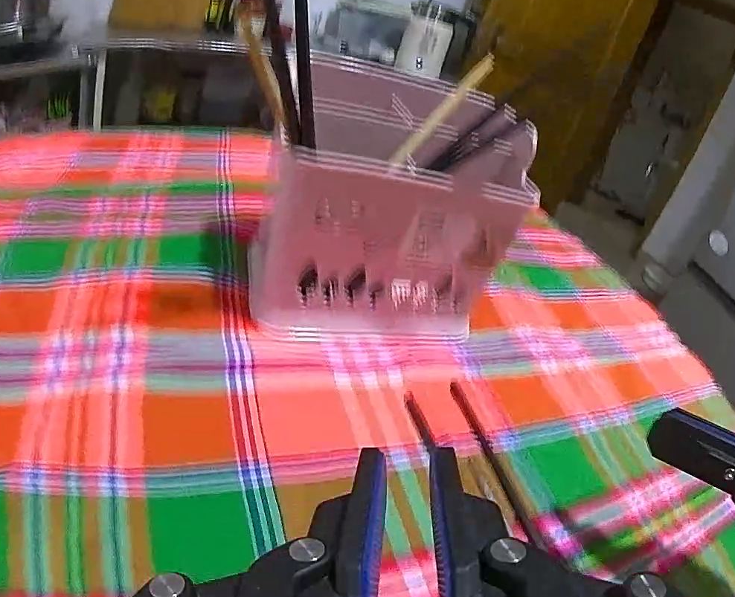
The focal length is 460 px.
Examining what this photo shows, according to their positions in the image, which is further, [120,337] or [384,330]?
[384,330]

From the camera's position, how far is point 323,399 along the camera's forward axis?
230 mm

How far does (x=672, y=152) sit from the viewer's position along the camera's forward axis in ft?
10.74

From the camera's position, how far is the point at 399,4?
1491 mm

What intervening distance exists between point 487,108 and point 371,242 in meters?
0.14

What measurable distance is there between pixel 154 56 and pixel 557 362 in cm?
145.1

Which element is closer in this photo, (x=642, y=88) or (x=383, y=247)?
(x=383, y=247)

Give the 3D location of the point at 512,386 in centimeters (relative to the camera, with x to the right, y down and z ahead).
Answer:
(9.2, 5.5, 27.5)

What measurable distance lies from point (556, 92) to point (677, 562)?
1820 mm

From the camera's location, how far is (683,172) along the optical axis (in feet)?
7.85

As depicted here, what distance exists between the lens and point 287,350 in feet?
0.82

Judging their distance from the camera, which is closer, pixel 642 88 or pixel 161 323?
pixel 161 323

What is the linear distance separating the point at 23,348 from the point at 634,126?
403.7 centimetres

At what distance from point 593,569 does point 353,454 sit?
13.6 centimetres

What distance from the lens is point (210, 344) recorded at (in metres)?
0.24

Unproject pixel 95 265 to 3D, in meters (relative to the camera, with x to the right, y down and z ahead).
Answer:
(-0.175, -0.025, 0.257)

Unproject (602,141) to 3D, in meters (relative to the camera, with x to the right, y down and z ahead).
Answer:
(1.744, -1.239, 3.002)

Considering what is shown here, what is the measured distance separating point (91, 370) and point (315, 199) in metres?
0.14

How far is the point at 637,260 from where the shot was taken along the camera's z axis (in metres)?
2.73

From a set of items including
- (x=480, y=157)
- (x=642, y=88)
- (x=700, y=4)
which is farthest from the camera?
(x=642, y=88)

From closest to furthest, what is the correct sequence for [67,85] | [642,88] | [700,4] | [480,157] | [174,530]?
[174,530] < [480,157] < [67,85] < [700,4] < [642,88]

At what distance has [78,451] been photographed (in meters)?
0.16

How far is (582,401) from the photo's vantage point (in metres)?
0.28
